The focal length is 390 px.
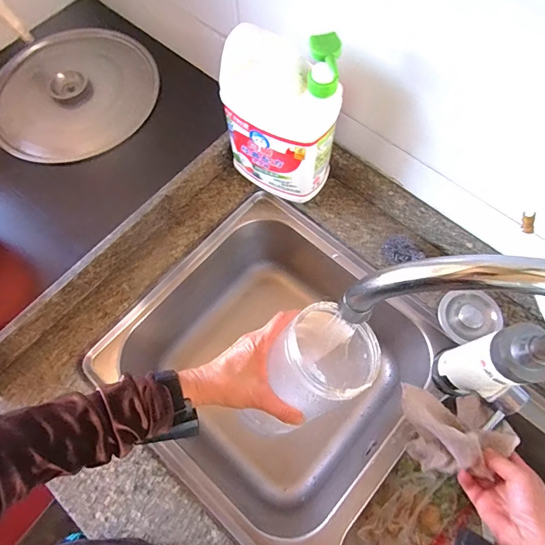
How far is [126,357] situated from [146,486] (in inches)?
7.63

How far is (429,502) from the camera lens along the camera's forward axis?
0.601 m

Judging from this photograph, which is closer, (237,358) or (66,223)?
(237,358)

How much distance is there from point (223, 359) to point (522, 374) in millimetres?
299

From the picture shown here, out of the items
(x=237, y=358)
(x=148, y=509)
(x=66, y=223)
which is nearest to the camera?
(x=237, y=358)

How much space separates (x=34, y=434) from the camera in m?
0.308

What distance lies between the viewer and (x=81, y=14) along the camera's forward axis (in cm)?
77.8

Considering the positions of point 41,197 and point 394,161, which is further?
point 41,197

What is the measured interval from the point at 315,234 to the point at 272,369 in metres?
0.286

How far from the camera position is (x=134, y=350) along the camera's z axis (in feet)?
2.043

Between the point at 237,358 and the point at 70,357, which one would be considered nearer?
the point at 237,358

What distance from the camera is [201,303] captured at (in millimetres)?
720

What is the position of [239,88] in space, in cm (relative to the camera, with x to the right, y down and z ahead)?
(-4.1, -22.8, 48.8)

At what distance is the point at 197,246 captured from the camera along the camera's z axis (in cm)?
61.8

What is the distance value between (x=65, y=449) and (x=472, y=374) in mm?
437

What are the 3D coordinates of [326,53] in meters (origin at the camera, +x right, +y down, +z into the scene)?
(0.054, -0.216, 0.389)

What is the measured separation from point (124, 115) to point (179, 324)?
0.376m

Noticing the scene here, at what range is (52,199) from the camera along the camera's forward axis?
2.073ft

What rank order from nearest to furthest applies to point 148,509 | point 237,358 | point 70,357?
point 237,358
point 148,509
point 70,357

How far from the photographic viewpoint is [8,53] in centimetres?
71.0

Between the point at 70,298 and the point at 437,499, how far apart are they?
0.621 meters

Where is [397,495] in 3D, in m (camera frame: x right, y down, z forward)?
(0.187, 0.332, 0.588)

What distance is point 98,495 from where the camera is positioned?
0.486m
